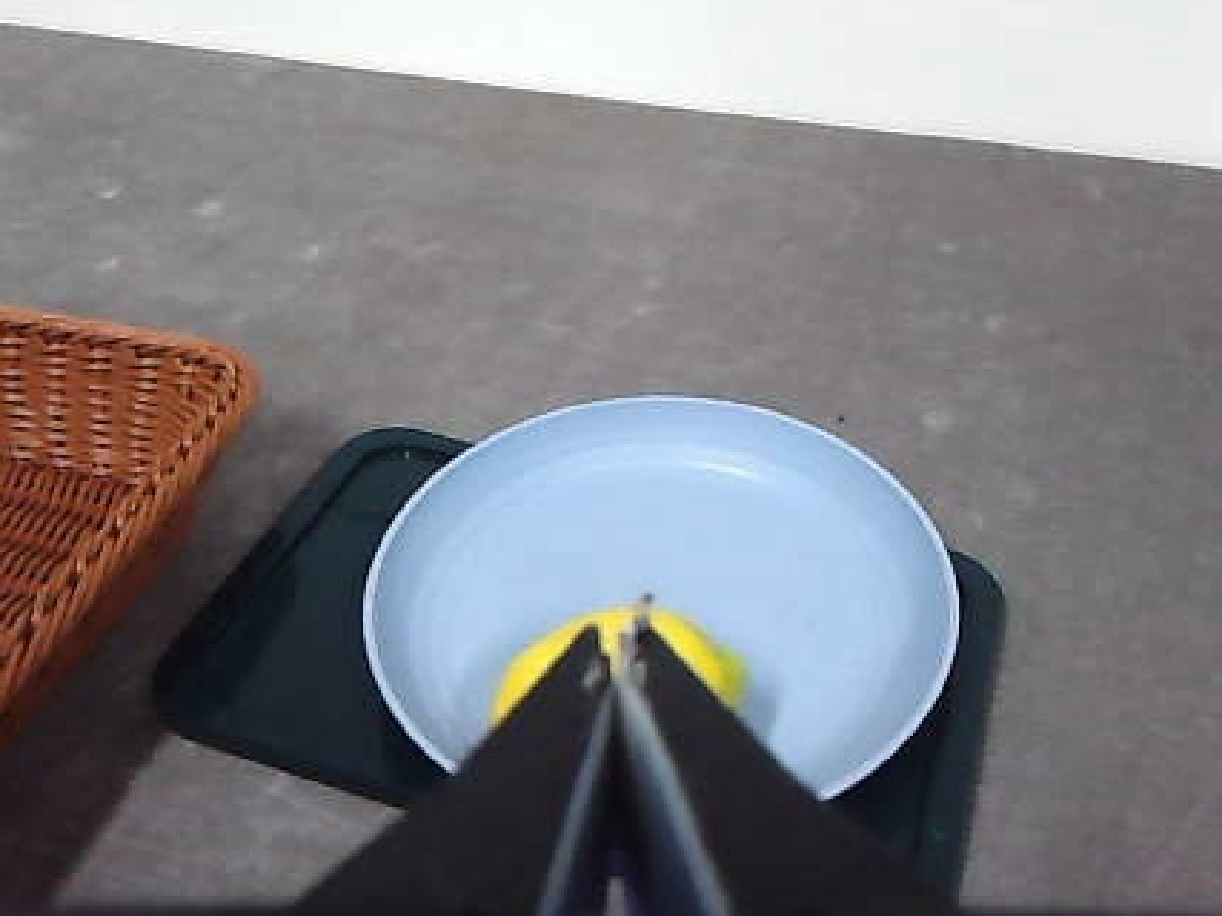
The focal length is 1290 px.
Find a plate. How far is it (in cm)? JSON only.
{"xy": [722, 508], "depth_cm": 48.7}
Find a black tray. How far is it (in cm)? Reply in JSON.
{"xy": [264, 679], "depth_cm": 43.8}
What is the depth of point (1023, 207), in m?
0.691
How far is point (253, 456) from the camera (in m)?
0.538
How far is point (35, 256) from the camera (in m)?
0.669
